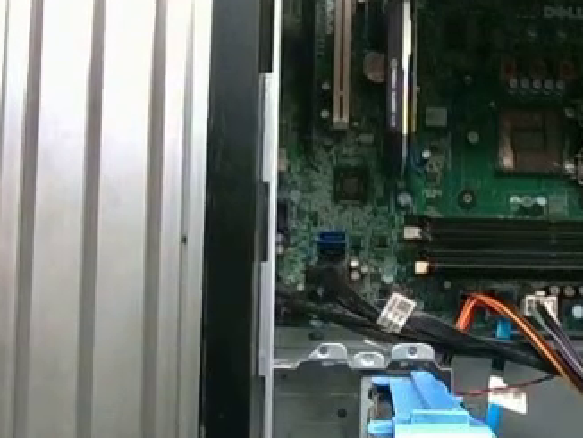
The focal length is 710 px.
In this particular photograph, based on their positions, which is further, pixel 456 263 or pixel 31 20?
pixel 31 20

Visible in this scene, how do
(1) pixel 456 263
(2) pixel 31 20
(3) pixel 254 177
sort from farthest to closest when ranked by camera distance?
(2) pixel 31 20, (1) pixel 456 263, (3) pixel 254 177

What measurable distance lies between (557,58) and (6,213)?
1.194 ft

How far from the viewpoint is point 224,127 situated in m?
0.29

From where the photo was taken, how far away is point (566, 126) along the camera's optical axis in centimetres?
43.5

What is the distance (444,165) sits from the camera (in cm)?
44.0

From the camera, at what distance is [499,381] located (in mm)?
367

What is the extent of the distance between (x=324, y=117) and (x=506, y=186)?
121 mm

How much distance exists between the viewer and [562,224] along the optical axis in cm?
42.0

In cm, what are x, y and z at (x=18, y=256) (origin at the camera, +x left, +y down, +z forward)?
(17.1, 2.5, 47.4)

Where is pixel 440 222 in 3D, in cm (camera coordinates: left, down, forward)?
(-9.1, 0.2, 42.7)

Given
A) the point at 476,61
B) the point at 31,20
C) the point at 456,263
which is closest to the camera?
the point at 456,263

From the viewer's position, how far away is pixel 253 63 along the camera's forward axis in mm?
292

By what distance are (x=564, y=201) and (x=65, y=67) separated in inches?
13.08

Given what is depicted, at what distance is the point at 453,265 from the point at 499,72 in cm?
13.2

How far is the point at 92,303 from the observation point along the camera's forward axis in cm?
46.4

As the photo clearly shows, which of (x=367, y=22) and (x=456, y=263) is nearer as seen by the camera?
(x=456, y=263)

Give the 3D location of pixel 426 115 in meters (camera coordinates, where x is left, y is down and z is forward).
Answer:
(-0.085, -0.065, 0.447)

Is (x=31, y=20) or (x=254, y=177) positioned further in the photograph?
(x=31, y=20)

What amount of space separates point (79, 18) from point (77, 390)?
0.792ft

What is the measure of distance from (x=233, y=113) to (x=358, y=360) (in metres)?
0.11

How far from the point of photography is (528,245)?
417 mm

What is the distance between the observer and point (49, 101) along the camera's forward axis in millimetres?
492
